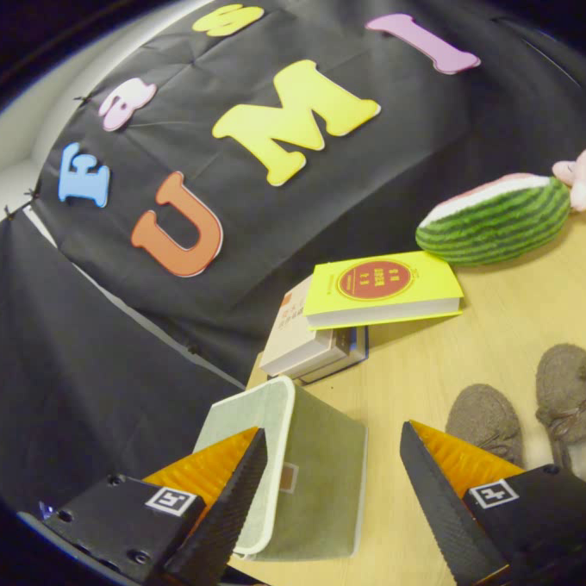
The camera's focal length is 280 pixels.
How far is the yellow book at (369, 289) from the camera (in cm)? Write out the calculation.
Actual size ≈ 26.1 cm
Edges: (307, 297), (457, 280)
Size in the image = √((457 − 307)² + (297 − 280)²) = 151 px
Distance = focal length × actual size / size in the image = 280 × 26.1 / 151 = 48.4 cm
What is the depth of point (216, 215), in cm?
67.1
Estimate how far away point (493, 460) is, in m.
0.09
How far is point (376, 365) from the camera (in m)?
0.48
